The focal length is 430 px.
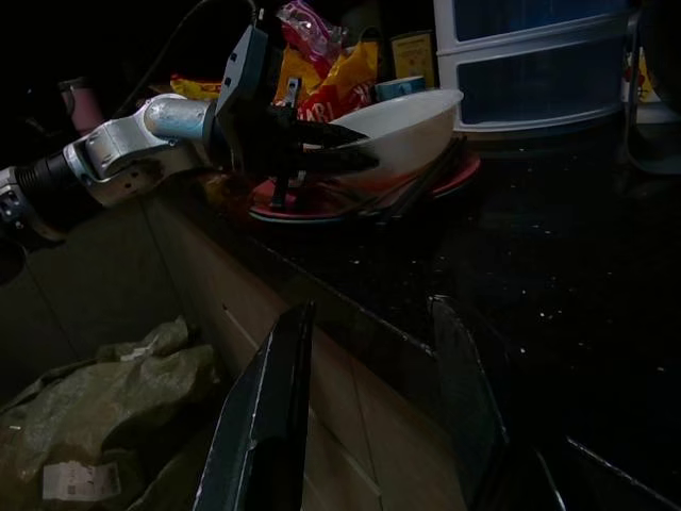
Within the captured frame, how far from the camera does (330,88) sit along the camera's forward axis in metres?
0.582

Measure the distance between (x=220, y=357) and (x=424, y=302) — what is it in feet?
2.764

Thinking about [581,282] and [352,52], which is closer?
[581,282]

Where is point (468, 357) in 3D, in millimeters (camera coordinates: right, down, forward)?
(24, 21, 81)

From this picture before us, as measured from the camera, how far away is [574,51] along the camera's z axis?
49.3cm

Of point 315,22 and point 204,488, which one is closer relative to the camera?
point 204,488

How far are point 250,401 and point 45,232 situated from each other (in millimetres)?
347

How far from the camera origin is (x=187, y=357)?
37.61 inches

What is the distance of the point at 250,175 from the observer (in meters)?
0.342

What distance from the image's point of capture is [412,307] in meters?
0.225

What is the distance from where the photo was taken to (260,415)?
2.64 inches

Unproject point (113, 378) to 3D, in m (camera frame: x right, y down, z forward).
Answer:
(-0.470, 0.275, 0.887)

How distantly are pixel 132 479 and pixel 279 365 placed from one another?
900 mm

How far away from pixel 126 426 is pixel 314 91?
2.234 feet

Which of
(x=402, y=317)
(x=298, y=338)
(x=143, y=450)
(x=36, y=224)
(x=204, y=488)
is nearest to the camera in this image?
(x=204, y=488)

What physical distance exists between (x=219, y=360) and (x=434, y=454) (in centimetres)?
79.9

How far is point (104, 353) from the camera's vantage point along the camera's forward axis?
3.484 feet

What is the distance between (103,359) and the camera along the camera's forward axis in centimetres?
104.0

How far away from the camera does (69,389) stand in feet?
2.843

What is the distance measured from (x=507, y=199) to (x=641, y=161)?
122 millimetres

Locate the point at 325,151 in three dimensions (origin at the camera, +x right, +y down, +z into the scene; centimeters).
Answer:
(-1.2, -7.4, 34.1)

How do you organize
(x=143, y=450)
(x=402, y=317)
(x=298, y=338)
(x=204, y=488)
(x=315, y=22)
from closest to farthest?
(x=204, y=488) < (x=298, y=338) < (x=402, y=317) < (x=315, y=22) < (x=143, y=450)

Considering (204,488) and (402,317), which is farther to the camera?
(402,317)
